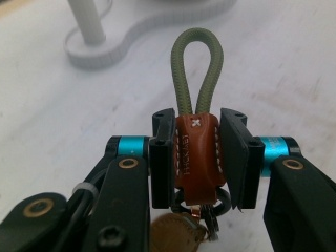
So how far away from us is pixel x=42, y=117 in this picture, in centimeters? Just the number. 18.5
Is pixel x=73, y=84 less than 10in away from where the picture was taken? Yep.
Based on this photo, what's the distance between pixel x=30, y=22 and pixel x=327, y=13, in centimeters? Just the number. 34.2
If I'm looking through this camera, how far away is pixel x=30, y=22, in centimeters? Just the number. 26.7
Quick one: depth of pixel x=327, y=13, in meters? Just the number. 0.254
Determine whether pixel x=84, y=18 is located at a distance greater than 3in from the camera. Yep.
